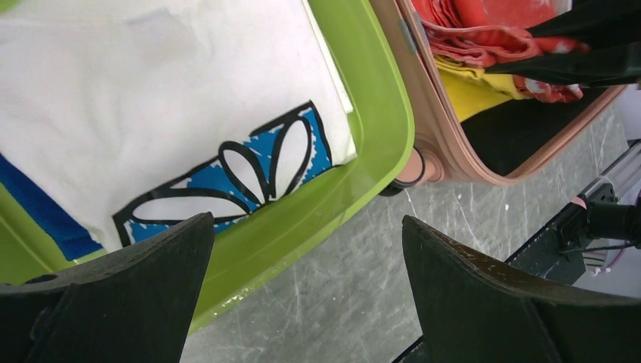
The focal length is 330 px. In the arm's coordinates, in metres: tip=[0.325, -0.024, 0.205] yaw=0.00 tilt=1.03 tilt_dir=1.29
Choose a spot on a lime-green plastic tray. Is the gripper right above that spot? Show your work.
Lime-green plastic tray: at (259, 247)
Going straight down, the gripper lands at: (237, 215)
Error right in the picture ≈ 0.019 m
Error up in the picture ≈ -0.029 m
Picture right, in the arm's axes = (cos(yaw), sin(yaw)) = (cos(0.00), sin(0.00)) = (1.000, 0.000)
Picture up, in the arm's axes = (-sin(yaw), cos(yaw)) = (0.000, 1.000)
Move = error right × picture right + error up × picture up = 0.019 × (1.000, 0.000) + (-0.029) × (0.000, 1.000) = (0.019, -0.029) m
Target = tip + move = (0.325, -0.024) + (0.019, -0.029) = (0.344, -0.053) m
Distance to move = √(0.019² + (-0.029)²) = 0.035 m
Lined up (within 0.02 m)? 0.035 ≥ 0.02, so no
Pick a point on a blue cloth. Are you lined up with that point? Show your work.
Blue cloth: at (76, 245)
Going straight down, the gripper lands at: (237, 215)
Error right in the picture ≈ -0.122 m
Error up in the picture ≈ -0.025 m
Picture right, in the arm's axes = (cos(yaw), sin(yaw)) = (cos(0.00), sin(0.00)) = (1.000, 0.000)
Picture up, in the arm's axes = (-sin(yaw), cos(yaw)) = (0.000, 1.000)
Move = error right × picture right + error up × picture up = -0.122 × (1.000, 0.000) + (-0.025) × (0.000, 1.000) = (-0.122, -0.025) m
Target = tip + move = (0.325, -0.024) + (-0.122, -0.025) = (0.203, -0.049) m
Distance to move = √((-0.122)² + (-0.025)²) = 0.125 m
Lined up (within 0.02 m)? 0.125 ≥ 0.02, so no
